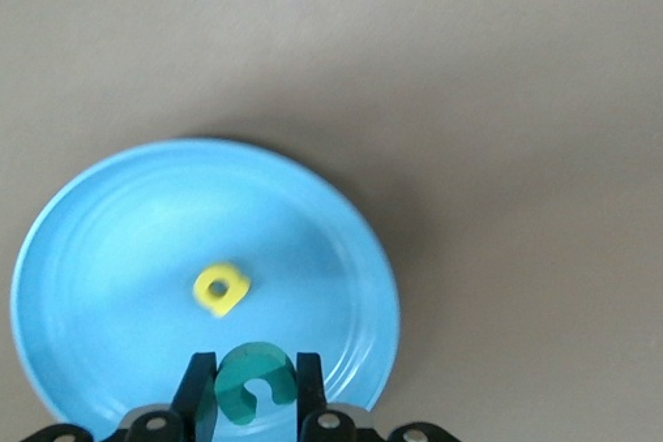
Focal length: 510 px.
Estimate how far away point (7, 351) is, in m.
0.290
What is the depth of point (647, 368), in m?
0.290
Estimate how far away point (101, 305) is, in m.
0.274
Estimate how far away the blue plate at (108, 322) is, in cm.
25.5
